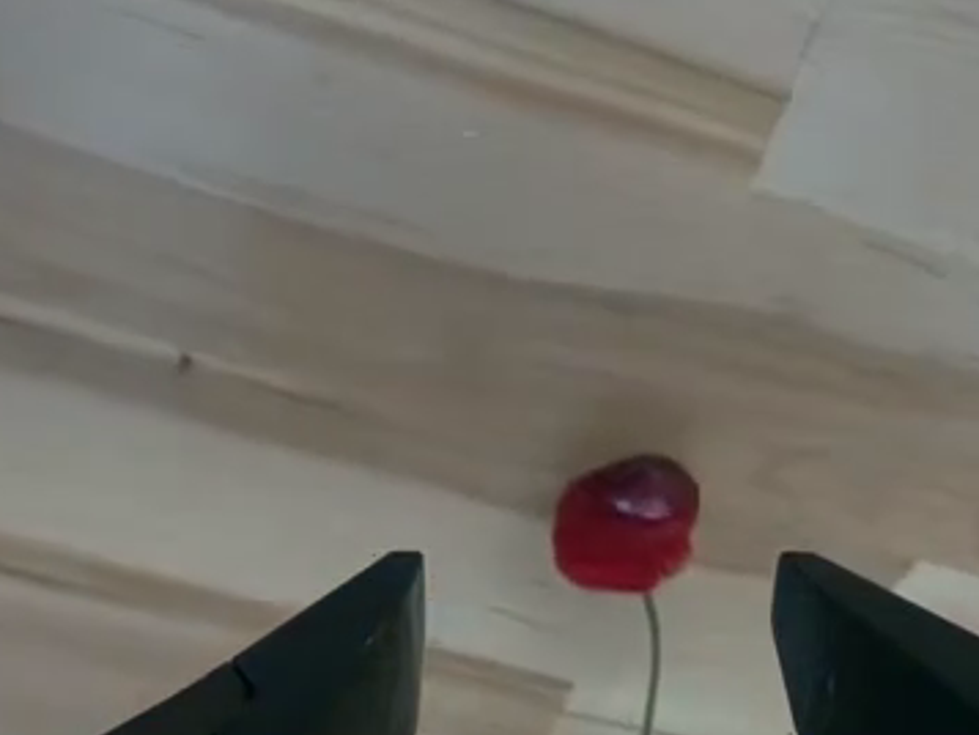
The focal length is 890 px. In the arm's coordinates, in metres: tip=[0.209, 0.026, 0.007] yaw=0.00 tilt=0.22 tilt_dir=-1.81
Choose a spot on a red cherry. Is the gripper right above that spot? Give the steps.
Red cherry: pixel (629, 522)
Spot straight below the gripper: (617, 545)
Gap right in the image ≈ 0.002 m
Gap up in the image ≈ 0.003 m
Image right, in the arm's axes = (cos(yaw), sin(yaw)) = (cos(0.00), sin(0.00)) = (1.000, 0.000)
Image up, in the arm's axes = (-sin(yaw), cos(yaw)) = (0.000, 1.000)
Move = gap right · image right + gap up · image up = 0.002 · (1.000, 0.000) + 0.003 · (0.000, 1.000) = (0.002, 0.003) m
Target = tip + move = (0.209, 0.026) + (0.002, 0.003) = (0.211, 0.029) m
Length of the move = √(0.002² + 0.003²) = 0.004 m
Lined up (within 0.02 m)? 0.004 < 0.02, so yes
